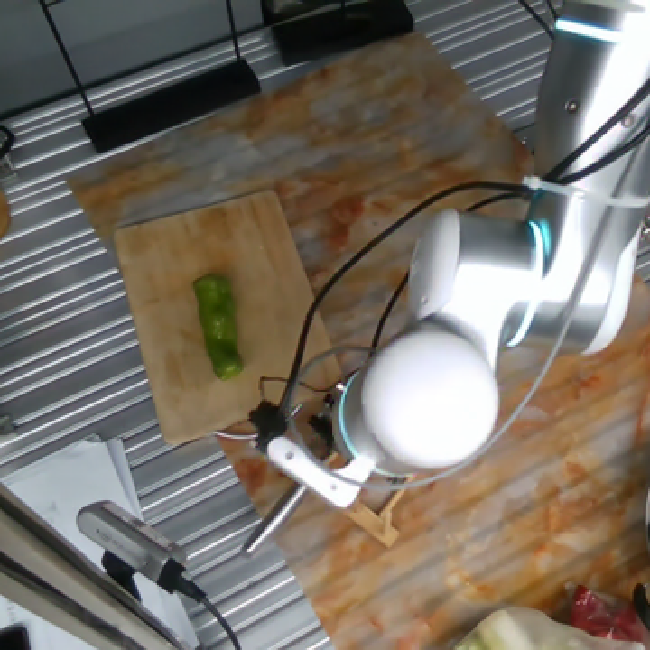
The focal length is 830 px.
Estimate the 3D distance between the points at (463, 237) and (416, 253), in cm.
3.6
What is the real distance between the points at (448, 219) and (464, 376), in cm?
14.1
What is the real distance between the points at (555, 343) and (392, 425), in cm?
18.3
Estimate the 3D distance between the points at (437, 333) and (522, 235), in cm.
13.1
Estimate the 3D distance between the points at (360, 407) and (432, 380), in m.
0.06
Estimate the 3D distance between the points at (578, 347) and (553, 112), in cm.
18.0
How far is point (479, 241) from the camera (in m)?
0.61
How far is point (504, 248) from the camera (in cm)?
60.8
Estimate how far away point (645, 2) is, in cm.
53.7
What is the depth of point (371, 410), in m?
0.52
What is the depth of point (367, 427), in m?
0.54
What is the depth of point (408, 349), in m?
0.53
